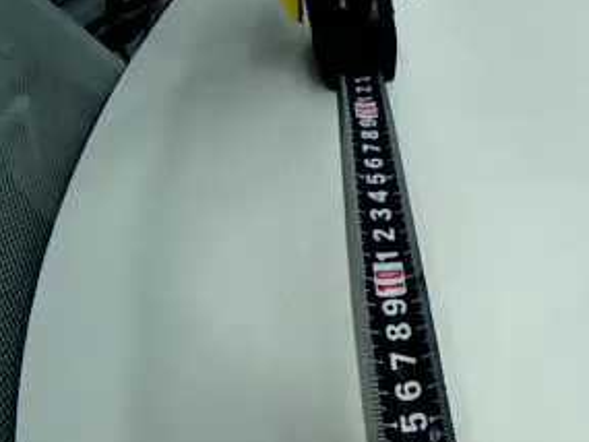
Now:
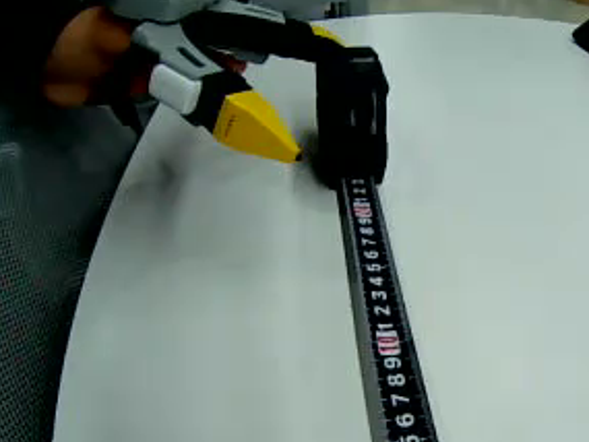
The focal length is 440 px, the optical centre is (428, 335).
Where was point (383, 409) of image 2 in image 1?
[377, 376]
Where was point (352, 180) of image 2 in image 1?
[355, 78]
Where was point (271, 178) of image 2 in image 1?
[264, 87]
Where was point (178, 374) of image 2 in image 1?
[140, 329]
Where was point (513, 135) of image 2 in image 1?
[558, 29]
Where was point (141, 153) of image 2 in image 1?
[129, 82]
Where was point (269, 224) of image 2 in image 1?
[256, 137]
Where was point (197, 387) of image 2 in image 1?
[159, 343]
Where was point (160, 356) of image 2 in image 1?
[123, 307]
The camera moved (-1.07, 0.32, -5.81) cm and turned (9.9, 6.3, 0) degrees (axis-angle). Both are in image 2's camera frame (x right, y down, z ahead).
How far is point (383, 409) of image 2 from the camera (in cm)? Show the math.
In image 1: (377, 376)
Lens distortion: small
Corrected for the turn = (377, 376) rotated by (-9.9, -6.3, 0) degrees = (325, 456)
Parallax in x = 325 − 383 = -58 px
Pixels from centre = 325 − 428 = -103 px
Depth = (focal length × move right − pixels from centre × move ahead) ÷ parallax = (440 × (-1.07) − (-103) × (-5.81)) ÷ (-58) = (-470.8 − 598.43) ÷ (-58) = -1069.23 ÷ (-58) = 18.4 cm
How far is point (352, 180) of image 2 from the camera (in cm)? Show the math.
In image 1: (355, 78)
Lens distortion: too large to triangulate
Depth by eye ≈ 27.3 cm
